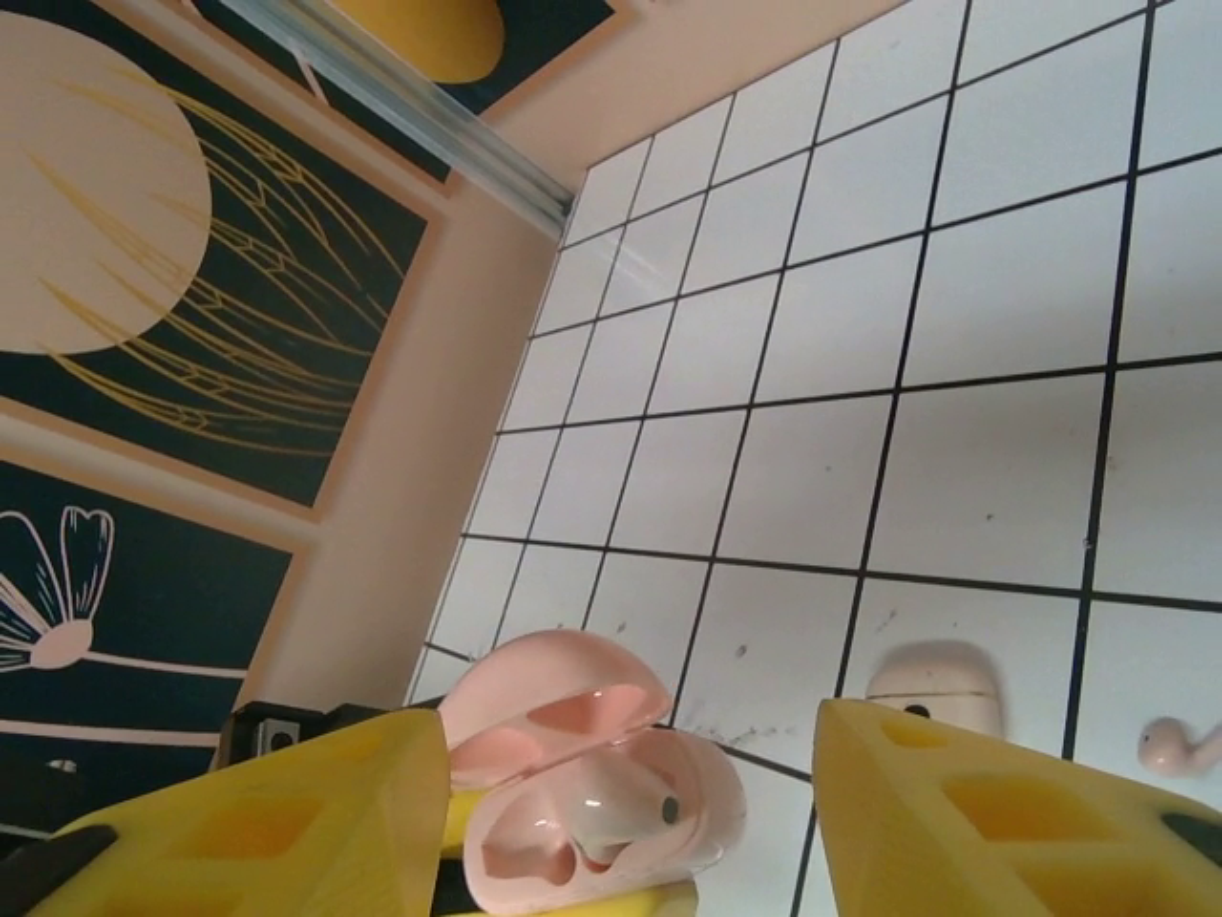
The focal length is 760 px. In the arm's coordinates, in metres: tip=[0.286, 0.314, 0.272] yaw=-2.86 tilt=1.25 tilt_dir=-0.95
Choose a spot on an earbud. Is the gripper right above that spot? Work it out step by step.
Earbud: at (1165, 749)
Where the gripper would land: (1219, 915)
Offset right in the image ~ 0.006 m, ignoring height (the point only appears left of the landing spot because of the viewpoint)
Offset up in the image ~ 0.047 m
Image right, in the arm's axes = (cos(yaw), sin(yaw)) = (cos(-2.86), sin(-2.86)) = (-0.961, -0.278)
Image up, in the arm's axes = (-sin(yaw), cos(yaw)) = (0.278, -0.961)
Move = offset right * image right + offset up * image up = 0.006 * (-0.961, -0.278) + 0.047 * (0.278, -0.961) = (0.007, -0.047) m
Goal = tip + move = (0.286, 0.314) + (0.007, -0.047) = (0.293, 0.267) m
Distance to move = sqrt(0.007**2 + (-0.047)**2) = 0.048 m
Lined up (within 0.02 m)? 0.048 >= 0.02, so no
